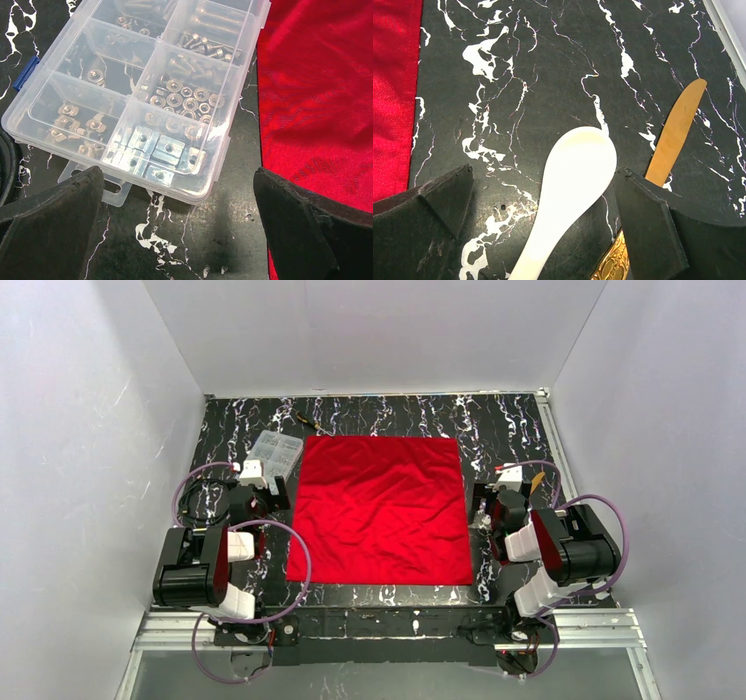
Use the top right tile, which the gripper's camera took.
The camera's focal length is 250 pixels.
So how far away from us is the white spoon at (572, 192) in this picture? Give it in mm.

Roughly 163 millimeters.

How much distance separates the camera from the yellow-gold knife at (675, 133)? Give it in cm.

Depth: 20.5 centimeters.

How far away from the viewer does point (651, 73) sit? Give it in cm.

22.7 centimeters.

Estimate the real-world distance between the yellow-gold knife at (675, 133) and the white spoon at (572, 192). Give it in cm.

Somewhere around 10.3 centimeters.

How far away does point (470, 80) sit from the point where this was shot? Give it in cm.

It's 19.4 centimeters away.

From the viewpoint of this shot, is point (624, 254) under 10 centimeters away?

nope

